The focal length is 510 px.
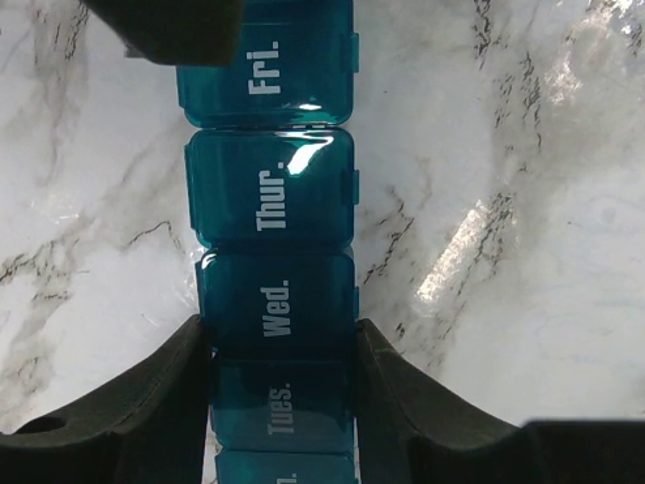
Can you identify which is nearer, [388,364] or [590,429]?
[590,429]

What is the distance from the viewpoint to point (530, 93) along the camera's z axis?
13.4 cm

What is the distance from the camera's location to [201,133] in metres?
0.118

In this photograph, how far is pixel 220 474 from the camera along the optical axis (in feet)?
0.466

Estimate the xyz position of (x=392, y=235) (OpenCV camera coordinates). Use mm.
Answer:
(20, -2, 145)

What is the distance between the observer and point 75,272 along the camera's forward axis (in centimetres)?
15.3

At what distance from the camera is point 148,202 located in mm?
146

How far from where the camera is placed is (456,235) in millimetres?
145

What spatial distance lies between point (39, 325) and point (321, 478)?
10.0 centimetres

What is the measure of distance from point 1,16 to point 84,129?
0.035 metres

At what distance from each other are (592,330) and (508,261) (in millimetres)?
34

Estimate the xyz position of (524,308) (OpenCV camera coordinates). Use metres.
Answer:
(0.059, 0.019, 0.149)

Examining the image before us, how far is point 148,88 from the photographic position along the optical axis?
13.8 centimetres

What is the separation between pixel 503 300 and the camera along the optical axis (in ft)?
0.488

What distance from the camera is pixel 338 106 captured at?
0.112 metres

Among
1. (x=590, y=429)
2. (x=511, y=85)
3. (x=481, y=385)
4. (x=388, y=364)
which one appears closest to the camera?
(x=590, y=429)

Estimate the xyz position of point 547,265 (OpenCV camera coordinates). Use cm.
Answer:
(6.4, 0.7, 14.5)

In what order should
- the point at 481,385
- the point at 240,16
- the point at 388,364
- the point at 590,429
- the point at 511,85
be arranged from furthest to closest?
the point at 481,385, the point at 511,85, the point at 388,364, the point at 240,16, the point at 590,429

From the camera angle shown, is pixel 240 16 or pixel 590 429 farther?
pixel 240 16

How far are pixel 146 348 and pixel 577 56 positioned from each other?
0.146m

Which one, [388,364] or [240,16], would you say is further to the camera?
[388,364]

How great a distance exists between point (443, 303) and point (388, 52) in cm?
7.1
